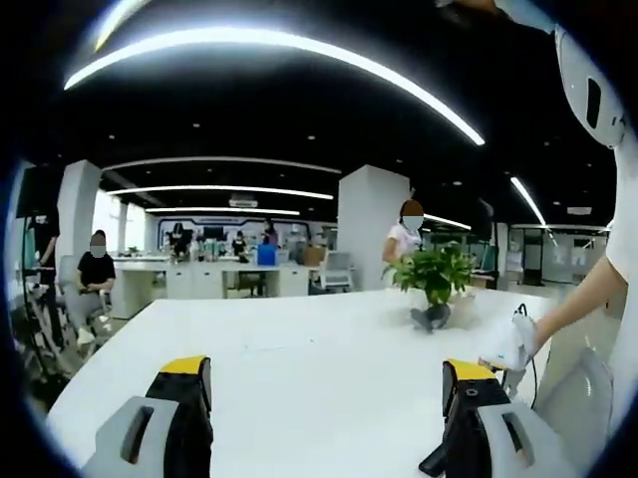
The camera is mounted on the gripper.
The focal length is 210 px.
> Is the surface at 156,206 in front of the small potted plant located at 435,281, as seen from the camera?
No
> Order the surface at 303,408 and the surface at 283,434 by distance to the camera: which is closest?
The surface at 283,434
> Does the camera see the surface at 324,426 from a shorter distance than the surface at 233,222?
Yes
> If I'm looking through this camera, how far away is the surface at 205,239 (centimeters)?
461cm
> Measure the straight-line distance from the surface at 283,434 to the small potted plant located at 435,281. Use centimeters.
71cm
